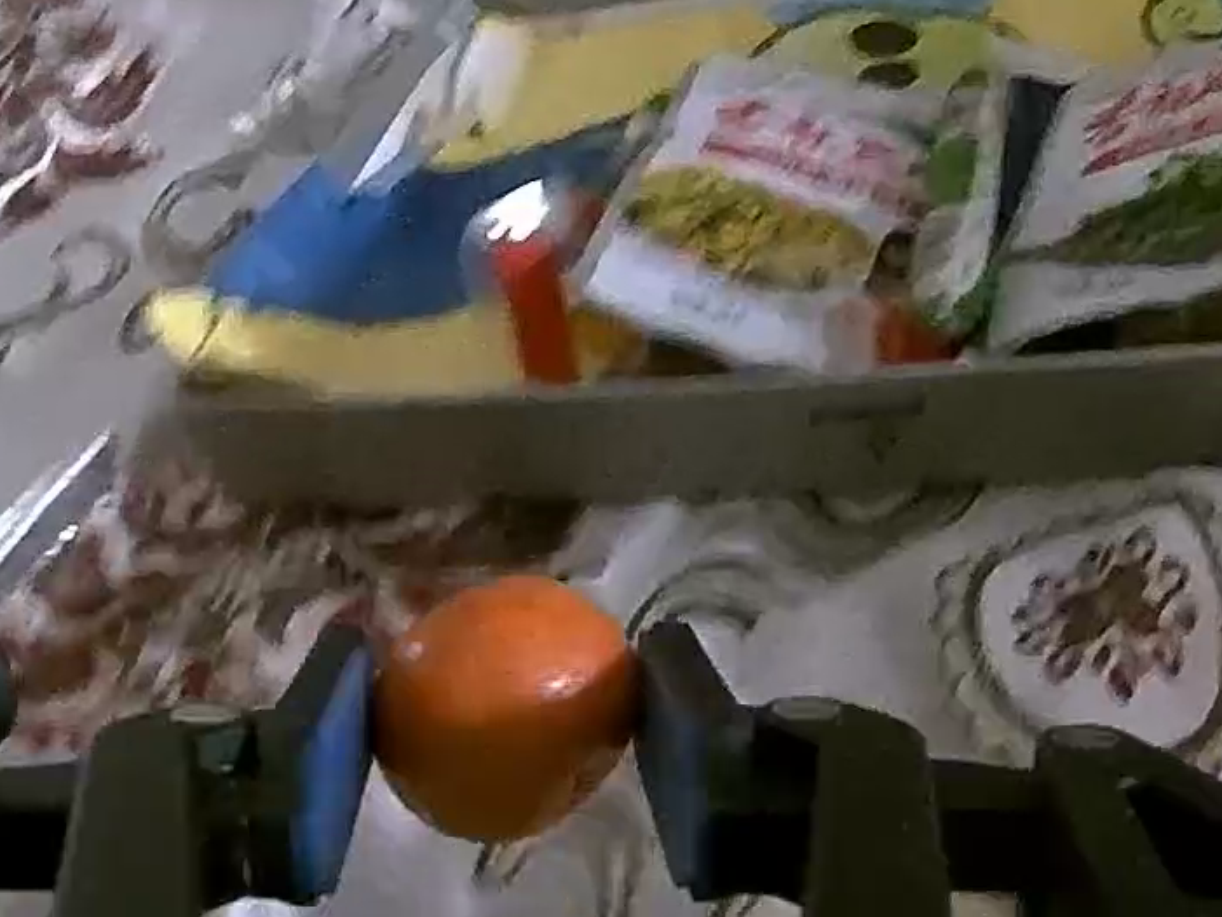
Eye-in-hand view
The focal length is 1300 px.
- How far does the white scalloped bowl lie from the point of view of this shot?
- no white scalloped bowl visible
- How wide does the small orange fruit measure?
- roughly 3.0cm
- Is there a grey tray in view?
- yes
